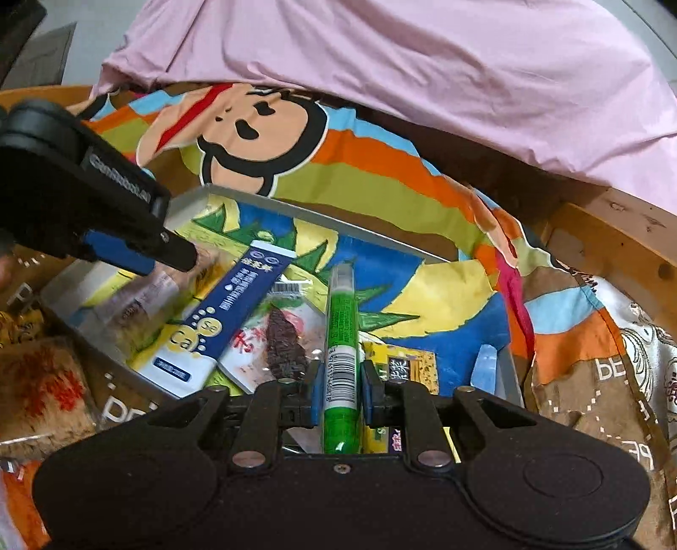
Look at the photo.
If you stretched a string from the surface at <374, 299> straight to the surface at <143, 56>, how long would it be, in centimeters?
77.1 centimeters

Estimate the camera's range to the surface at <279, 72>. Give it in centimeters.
49.5 centimeters

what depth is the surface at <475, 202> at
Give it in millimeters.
477 millimeters

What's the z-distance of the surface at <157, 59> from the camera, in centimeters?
50.7 centimeters

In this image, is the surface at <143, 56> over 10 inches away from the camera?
Yep

